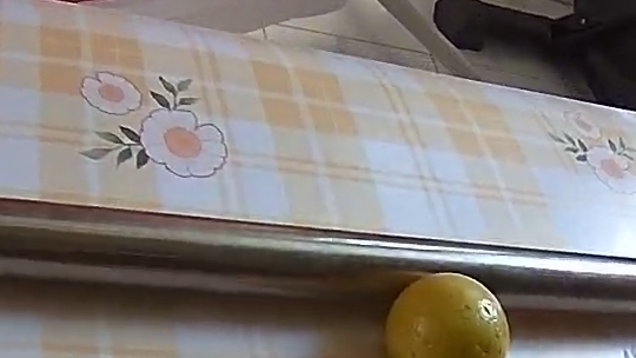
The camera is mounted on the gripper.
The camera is 0.253m above the table.
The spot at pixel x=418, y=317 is 0.033m above the table.
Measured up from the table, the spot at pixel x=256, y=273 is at 0.019m.
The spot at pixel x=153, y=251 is 0.024m above the table.
